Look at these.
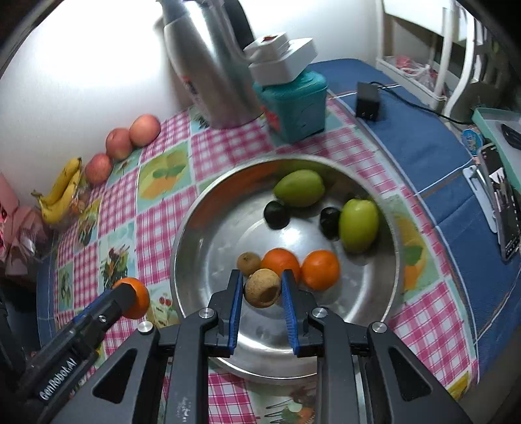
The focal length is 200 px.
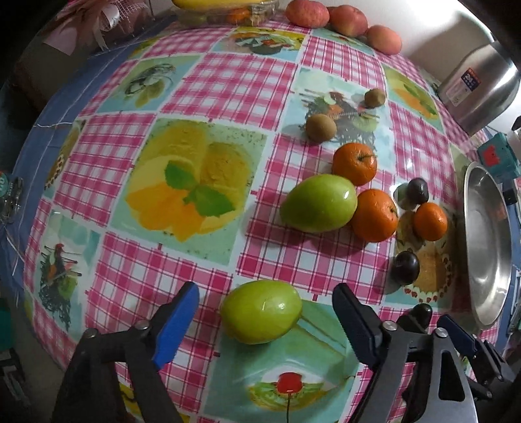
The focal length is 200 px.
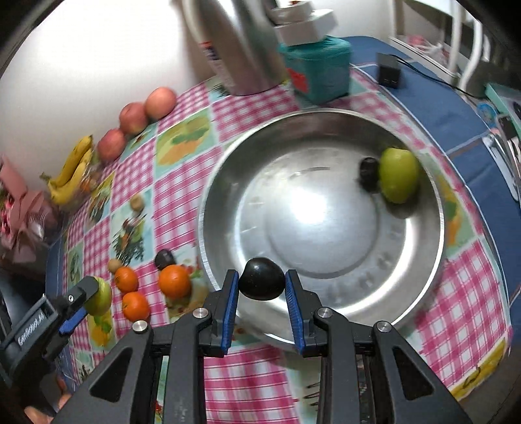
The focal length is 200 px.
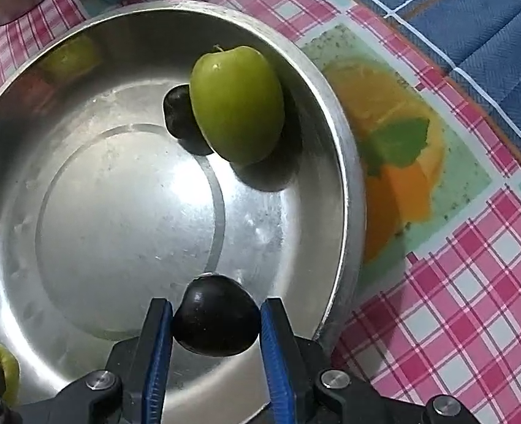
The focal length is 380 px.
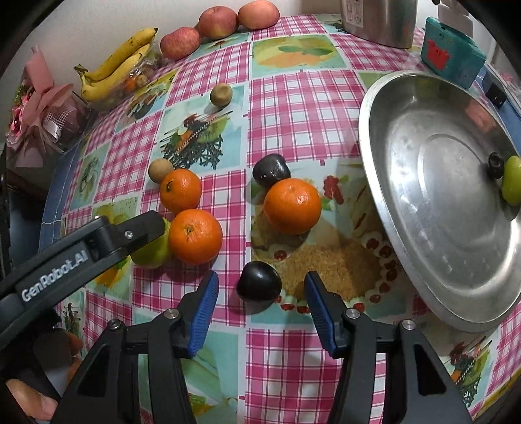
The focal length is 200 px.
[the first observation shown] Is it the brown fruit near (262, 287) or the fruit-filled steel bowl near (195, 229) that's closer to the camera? Going with the brown fruit.
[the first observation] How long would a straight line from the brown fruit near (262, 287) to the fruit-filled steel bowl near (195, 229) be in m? ~0.143 m
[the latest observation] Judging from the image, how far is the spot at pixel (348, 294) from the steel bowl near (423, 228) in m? ~0.076 m
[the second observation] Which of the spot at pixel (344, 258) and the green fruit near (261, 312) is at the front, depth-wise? The green fruit near (261, 312) sits closer.
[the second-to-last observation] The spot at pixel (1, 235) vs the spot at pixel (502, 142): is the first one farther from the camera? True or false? true
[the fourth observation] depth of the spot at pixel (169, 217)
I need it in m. 0.177 m from the camera.
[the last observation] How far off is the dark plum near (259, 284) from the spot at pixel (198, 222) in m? Straight line: 0.056 m.
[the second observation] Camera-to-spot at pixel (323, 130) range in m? Estimated at 0.145 m.
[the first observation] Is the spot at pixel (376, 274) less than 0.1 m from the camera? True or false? false
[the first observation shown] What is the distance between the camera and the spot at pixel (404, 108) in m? The depth is 0.254 m.
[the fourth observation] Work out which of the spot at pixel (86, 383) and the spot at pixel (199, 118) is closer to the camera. It's the spot at pixel (86, 383).
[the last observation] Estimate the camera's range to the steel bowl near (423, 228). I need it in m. I'd say 0.111 m.
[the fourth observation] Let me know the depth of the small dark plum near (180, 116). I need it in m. The small dark plum near (180, 116) sits about 0.168 m away.
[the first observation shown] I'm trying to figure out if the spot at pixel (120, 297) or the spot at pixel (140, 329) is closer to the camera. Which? The nearer one is the spot at pixel (140, 329).
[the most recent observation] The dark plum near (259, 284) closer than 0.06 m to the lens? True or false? false
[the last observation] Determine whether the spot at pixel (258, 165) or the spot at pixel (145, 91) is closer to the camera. Looks like the spot at pixel (258, 165).
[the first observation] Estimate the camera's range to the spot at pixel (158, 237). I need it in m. Roughly 0.269 m.
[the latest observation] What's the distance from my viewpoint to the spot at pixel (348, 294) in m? Close to 0.119 m.
